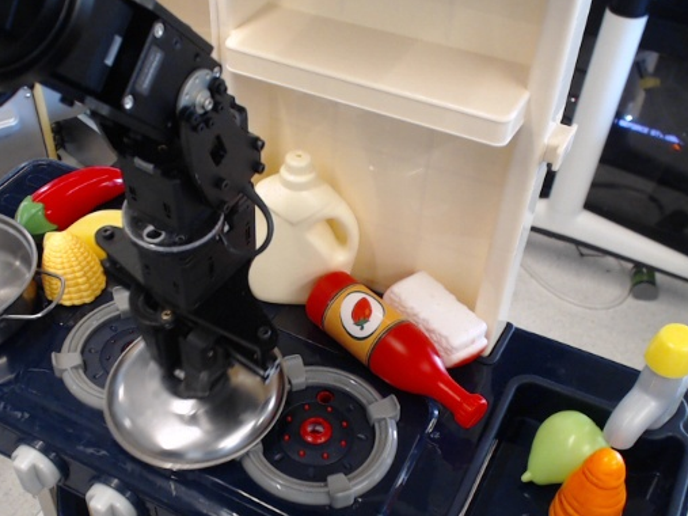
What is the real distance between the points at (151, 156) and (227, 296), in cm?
8.2
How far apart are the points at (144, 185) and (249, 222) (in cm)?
6.0
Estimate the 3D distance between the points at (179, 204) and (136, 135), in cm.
3.0
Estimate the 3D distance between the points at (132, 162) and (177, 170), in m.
0.019
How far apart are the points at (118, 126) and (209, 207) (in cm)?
4.4
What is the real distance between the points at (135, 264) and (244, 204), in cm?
6.2
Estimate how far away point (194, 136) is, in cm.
27.1
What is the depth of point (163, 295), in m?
0.355
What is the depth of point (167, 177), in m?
0.290
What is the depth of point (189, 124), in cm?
26.4
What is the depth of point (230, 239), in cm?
34.4
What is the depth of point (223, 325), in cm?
34.7
